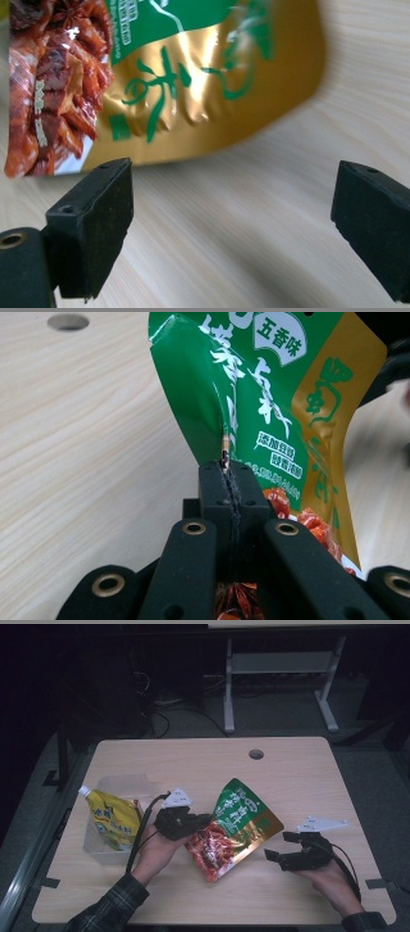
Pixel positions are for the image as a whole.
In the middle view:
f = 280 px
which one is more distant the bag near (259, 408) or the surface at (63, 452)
surface at (63, 452)

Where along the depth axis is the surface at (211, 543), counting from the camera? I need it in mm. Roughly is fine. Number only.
64

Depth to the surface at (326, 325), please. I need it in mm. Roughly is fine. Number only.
136

